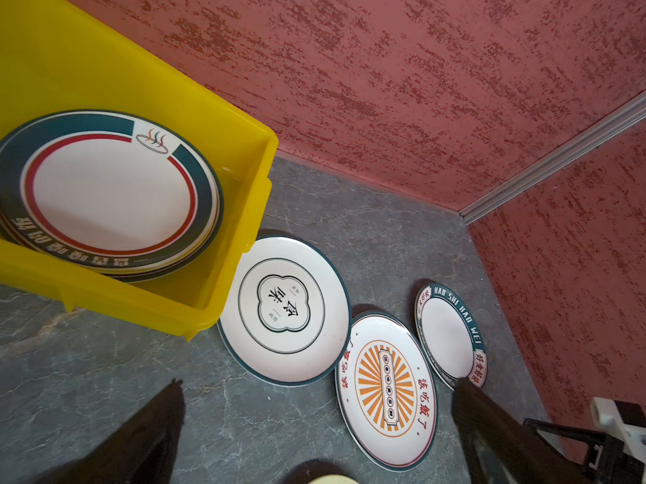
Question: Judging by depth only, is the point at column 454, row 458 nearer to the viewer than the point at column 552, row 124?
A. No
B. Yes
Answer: B.

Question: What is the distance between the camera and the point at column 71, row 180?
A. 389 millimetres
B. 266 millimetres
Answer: B.

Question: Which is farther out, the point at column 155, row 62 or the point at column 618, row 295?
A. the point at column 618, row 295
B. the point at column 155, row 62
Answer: A.

